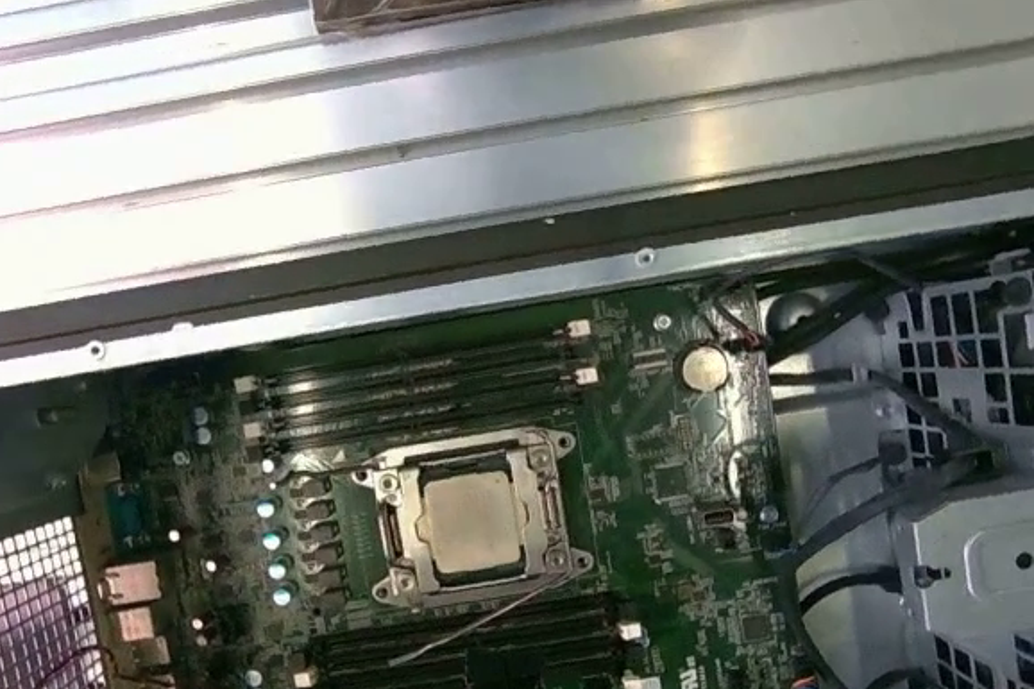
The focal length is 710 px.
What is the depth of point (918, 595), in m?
0.244
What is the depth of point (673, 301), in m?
0.318
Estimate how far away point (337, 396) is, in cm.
32.2
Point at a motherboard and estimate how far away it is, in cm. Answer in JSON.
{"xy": [344, 516], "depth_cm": 32.7}
